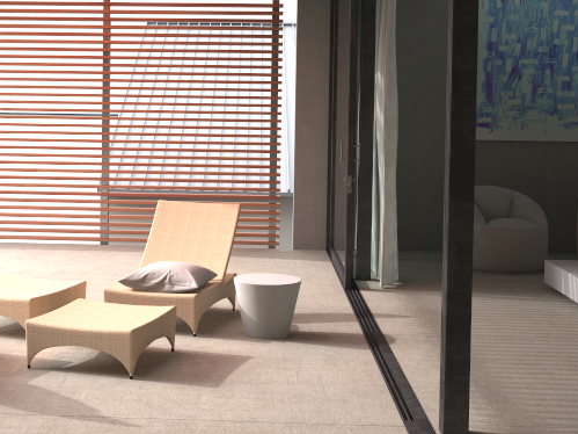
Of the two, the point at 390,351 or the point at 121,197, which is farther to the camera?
the point at 121,197

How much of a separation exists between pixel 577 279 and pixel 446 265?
3.73m

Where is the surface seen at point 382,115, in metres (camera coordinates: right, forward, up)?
(0.83, 9.11, 0.90)

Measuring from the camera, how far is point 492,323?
783cm

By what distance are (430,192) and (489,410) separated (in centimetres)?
601

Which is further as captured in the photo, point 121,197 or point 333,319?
point 121,197

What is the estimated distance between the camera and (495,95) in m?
11.3

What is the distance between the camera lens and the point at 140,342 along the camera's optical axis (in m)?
6.11

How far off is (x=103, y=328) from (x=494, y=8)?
269 inches

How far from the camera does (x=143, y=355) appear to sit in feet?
21.6

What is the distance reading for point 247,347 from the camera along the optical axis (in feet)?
22.6

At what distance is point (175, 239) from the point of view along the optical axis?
803cm

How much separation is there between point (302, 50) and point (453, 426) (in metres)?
6.77

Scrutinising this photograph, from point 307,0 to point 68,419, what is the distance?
6985 millimetres

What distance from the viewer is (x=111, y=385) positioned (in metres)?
5.88

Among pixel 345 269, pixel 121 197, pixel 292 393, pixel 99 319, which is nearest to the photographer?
pixel 292 393

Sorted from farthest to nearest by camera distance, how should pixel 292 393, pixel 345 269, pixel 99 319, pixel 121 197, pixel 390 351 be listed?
pixel 121 197 > pixel 345 269 > pixel 390 351 > pixel 99 319 > pixel 292 393

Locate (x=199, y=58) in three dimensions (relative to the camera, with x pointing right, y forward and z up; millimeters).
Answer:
(-993, 11289, 1763)

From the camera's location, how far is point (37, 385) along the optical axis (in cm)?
582

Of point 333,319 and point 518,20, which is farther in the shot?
point 518,20

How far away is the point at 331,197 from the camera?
10.8m

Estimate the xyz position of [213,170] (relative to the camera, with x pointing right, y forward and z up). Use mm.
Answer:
(-1090, 14756, 679)

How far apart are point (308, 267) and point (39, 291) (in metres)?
3.68
